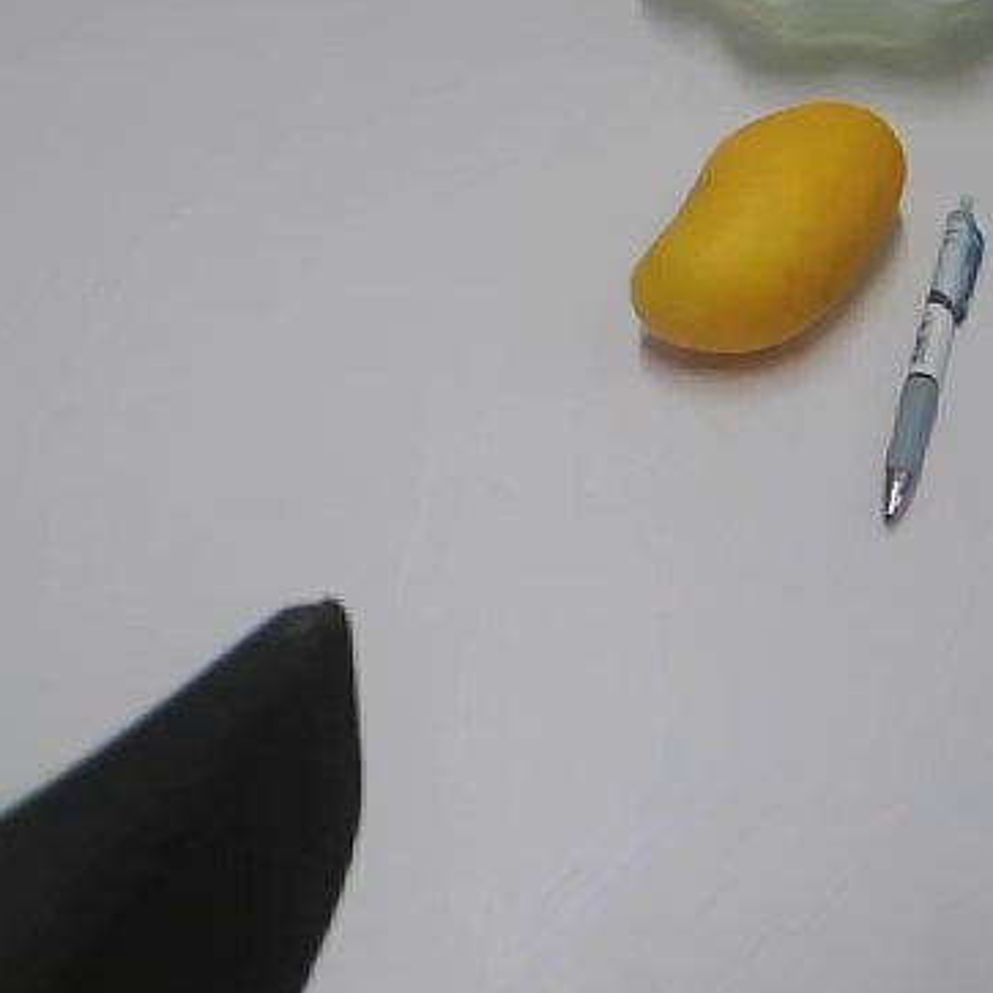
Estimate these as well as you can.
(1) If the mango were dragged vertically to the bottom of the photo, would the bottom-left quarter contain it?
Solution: no
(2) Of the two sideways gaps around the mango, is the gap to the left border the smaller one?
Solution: no
